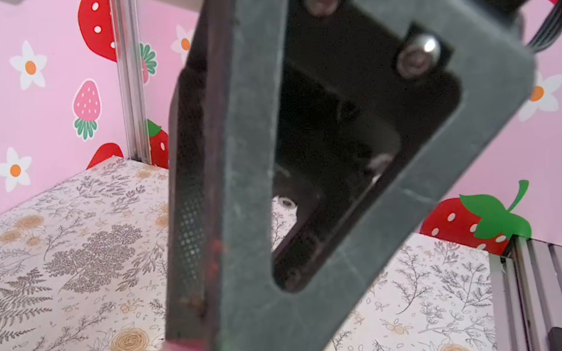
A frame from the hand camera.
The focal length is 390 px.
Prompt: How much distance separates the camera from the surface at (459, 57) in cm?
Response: 7.4 cm

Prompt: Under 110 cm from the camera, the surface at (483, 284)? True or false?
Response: true

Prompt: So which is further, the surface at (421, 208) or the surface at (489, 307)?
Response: the surface at (489, 307)

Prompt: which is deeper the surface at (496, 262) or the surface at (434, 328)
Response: the surface at (496, 262)

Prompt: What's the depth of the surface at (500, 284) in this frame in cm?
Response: 56.3 cm

